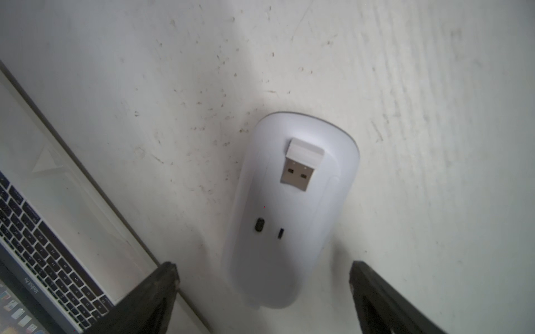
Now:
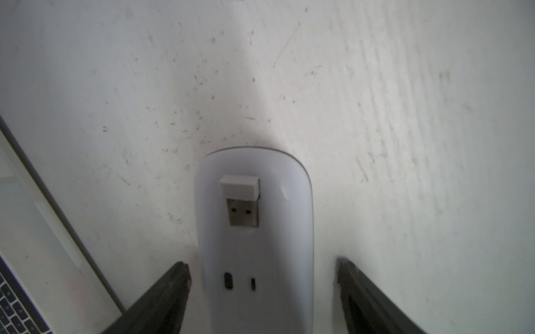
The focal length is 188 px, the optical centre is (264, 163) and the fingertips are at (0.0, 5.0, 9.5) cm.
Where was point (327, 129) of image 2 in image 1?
[344, 95]
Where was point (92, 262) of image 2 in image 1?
[135, 235]
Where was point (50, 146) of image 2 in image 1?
[88, 134]
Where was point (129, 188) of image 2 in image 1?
[163, 166]
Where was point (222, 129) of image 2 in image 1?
[245, 104]
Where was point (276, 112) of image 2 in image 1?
[295, 83]
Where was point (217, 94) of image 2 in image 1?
[239, 71]
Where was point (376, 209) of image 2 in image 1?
[390, 166]
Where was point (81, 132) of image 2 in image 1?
[115, 118]
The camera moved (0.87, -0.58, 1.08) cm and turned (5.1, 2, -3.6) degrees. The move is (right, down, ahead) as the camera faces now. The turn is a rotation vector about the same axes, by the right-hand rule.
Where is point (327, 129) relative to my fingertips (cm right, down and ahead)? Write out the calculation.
Match in image 1: (344, 95)
Lens distortion: small
Without the rotation = (344, 95) rotated by (-5.1, -2, 3.6) degrees = (338, 119)
Shift in x = 338 - 327 = 11 px
Pixels from centre = 338 - 264 = 74 px
Depth = (focal length * move right - pixels from centre * move ahead) / shift = (188 * 0.87 - 74 * 1.08) / 11 = (163.56 - 79.92) / 11 = 83.64 / 11 = 7.6 cm
Right of the camera = (x - centre x) * depth / focal length = (327 - 264) * 7.6 / 188 = 2.5 cm
Down from the camera = (y - centre y) * depth / focal length = (129 - 163) * 7.6 / 188 = -1.4 cm
From the fingertips = (right, down, depth) - fingertips = (2.5, -1.4, 7.6) - (0.0, 5.0, 9.5) = (2.5, -6.4, -1.9) cm
Is that point where the fingertips would close? no
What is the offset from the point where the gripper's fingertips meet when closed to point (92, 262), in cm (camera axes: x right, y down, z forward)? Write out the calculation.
Match in image 1: (135, 235)
Lens distortion: small
Without the rotation = (135, 235) rotated by (-5.1, -2, 3.6) degrees = (115, 248)
Shift in x = 115 - 92 = 23 px
Pixels from centre = 115 - 264 = -149 px
Depth = (focal length * move right - pixels from centre * move ahead) / shift = (188 * 0.87 - (-149) * 1.08) / 23 = (163.56 - (-160.92)) / 23 = 324.48 / 23 = 14.1 cm
Right of the camera: about -13.0 cm
Down from the camera: about 7.0 cm
From the fingertips = (right, down, depth) - fingertips = (-13.0, 7.0, 14.1) - (0.0, 5.0, 9.5) = (-13.0, 2.0, 4.6) cm
Is that point where the fingertips would close? no
